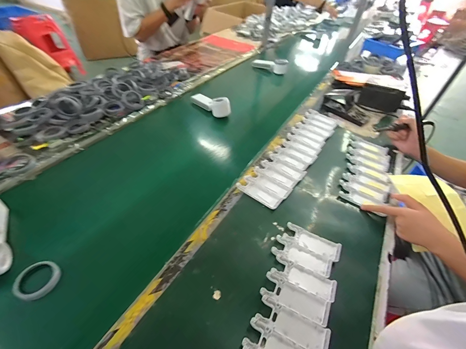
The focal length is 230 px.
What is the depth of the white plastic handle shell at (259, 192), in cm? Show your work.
Edge pixels: (239, 181), (278, 205)
Real size: about 10.5 cm
Size in the image = sqrt((278 - 239)^2 + (205 - 181)^2) = 46 px
Depth = focal length * real size / size in the image = 230 * 10.5 / 46 = 52.5 cm
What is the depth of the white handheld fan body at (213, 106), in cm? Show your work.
Edge pixels: (191, 101), (230, 106)
Real size: about 13.7 cm
Size in the image = sqrt((230 - 191)^2 + (106 - 101)^2) = 39 px
Depth = focal length * real size / size in the image = 230 * 13.7 / 39 = 80.8 cm
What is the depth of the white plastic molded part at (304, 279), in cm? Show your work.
Edge pixels: (280, 273), (335, 295)
Real size: about 10.1 cm
Size in the image = sqrt((335 - 280)^2 + (295 - 273)^2) = 59 px
Depth = focal length * real size / size in the image = 230 * 10.1 / 59 = 39.4 cm
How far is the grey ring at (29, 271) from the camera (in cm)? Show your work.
Edge pixels: (15, 297), (57, 264)
Real size: about 8.6 cm
Size in the image = sqrt((57 - 15)^2 + (297 - 264)^2) = 53 px
Depth = focal length * real size / size in the image = 230 * 8.6 / 53 = 37.3 cm
